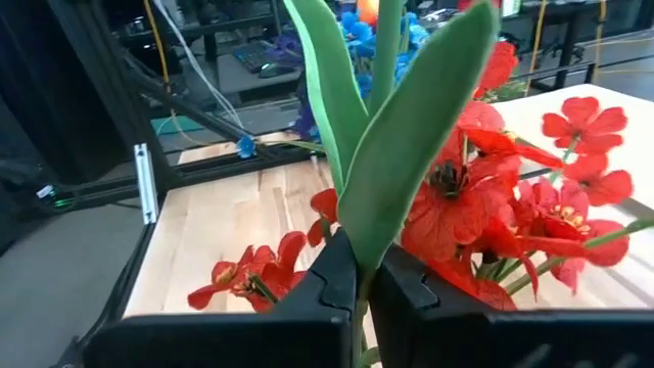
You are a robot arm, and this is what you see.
Less than 120 inches from the camera: is that where the spot at pixel (60, 324) is?
Answer: Yes
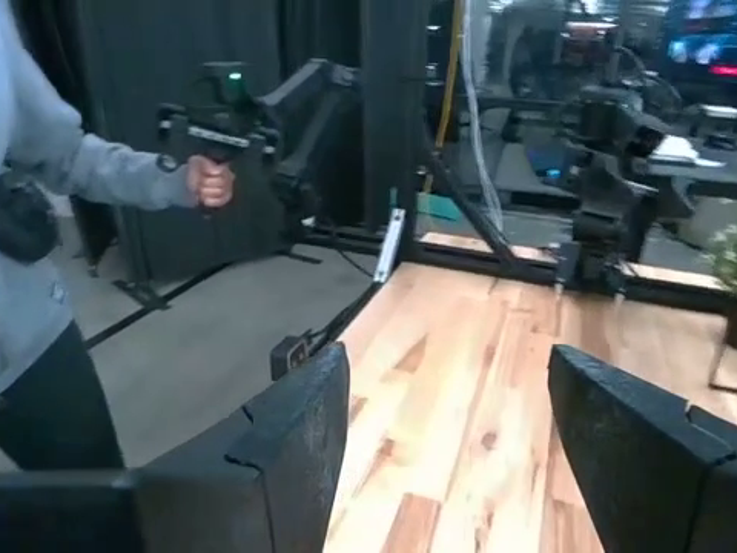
Less than 30 inches from the camera: is that where the spot at pixel (215, 401) is?
Answer: No
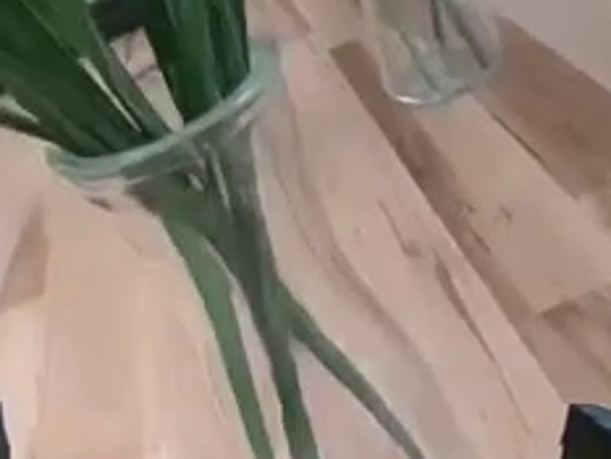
Less than 40 inches from the camera: is that where the spot at pixel (308, 127) is?
Answer: Yes
